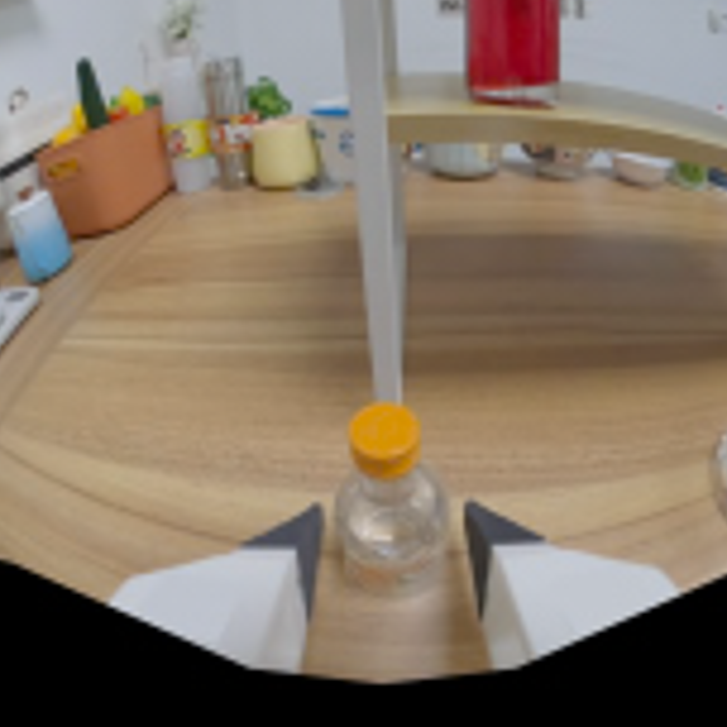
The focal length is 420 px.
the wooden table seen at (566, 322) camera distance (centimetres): 27.6
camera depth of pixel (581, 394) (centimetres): 22.7
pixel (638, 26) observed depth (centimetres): 113.1
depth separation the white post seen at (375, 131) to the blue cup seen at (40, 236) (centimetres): 26.1
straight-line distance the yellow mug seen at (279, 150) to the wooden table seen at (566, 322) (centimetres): 41.9
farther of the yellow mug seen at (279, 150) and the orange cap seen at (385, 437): yellow mug
